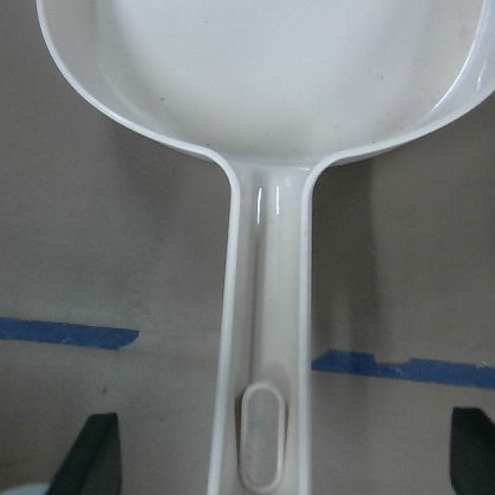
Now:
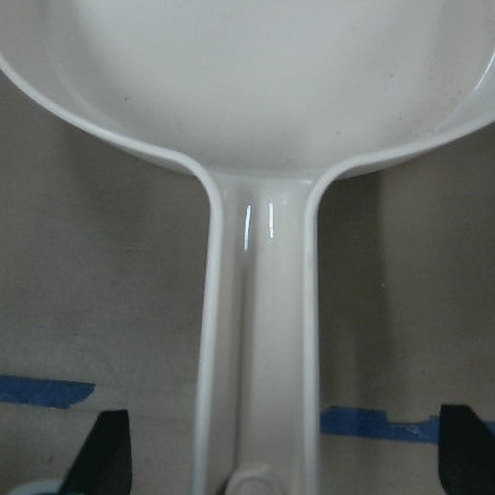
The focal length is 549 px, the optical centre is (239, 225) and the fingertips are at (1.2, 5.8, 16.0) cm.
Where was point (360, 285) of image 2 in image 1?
[354, 252]
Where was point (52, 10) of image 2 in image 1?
[98, 26]
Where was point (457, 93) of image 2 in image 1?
[437, 92]
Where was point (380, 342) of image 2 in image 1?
[370, 298]
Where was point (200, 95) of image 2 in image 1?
[222, 95]
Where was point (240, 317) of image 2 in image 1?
[253, 273]
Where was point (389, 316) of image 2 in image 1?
[377, 276]
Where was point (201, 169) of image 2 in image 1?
[223, 161]
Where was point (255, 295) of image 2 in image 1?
[265, 258]
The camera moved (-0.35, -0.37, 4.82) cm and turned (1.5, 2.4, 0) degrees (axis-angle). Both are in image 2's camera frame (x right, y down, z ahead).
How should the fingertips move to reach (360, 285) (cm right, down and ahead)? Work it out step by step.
In image 1: (354, 252)
Lens distortion: small
With the camera's turn undone = (354, 252) rotated by (-1.5, -2.4, 0) degrees = (330, 266)
Shift in x = 330 - 360 = -30 px
Pixels from centre = 330 - 239 = 91 px
Depth = (focal length × move right - pixels from centre × move ahead) / shift = (549 × (-0.35) - 91 × 4.82) / (-30) = (-192.15 - 438.62) / (-30) = -630.77 / (-30) = 21.0 cm
Right of the camera = (x - centre x) × depth / focal length = (360 - 239) × 21.0 / 549 = 4.6 cm
Down from the camera = (y - centre y) × depth / focal length = (285 - 225) × 21.0 / 549 = 2.3 cm
Offset = (right, down, depth) - fingertips = (4.6, 2.3, 21.0) - (1.2, 5.8, 16.0) = (3.4, -3.5, 5.0) cm
If I closed now, would that point be between the fingertips? no
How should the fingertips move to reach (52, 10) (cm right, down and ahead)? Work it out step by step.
In image 1: (98, 26)
Lens distortion: small
With the camera's turn undone = (98, 26) rotated by (-1.5, -2.4, 0) degrees = (75, 40)
Shift in y = 40 - 10 = 30 px
Pixels from centre = 40 - 225 = -185 px
Depth = (focal length × move down - pixels from centre × move ahead) / shift = (549 × (-0.37) - (-185) × 4.82) / 30 = (-203.13 - (-891.7)) / 30 = 688.57 / 30 = 23.0 cm
Right of the camera = (x - centre x) × depth / focal length = (52 - 239) × 23.0 / 549 = -7.8 cm
Down from the camera = (y - centre y) × depth / focal length = (10 - 225) × 23.0 / 549 = -9.0 cm
Offset = (right, down, depth) - fingertips = (-7.8, -9.0, 23.0) - (1.2, 5.8, 16.0) = (-9.0, -14.8, 7.0) cm
If I closed now, would that point be between the fingertips? no
